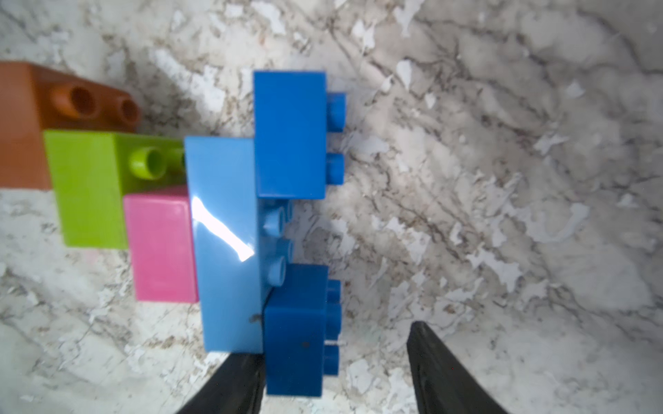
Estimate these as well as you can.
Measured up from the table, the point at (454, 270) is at 0 inches.
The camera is 4 inches above the table.
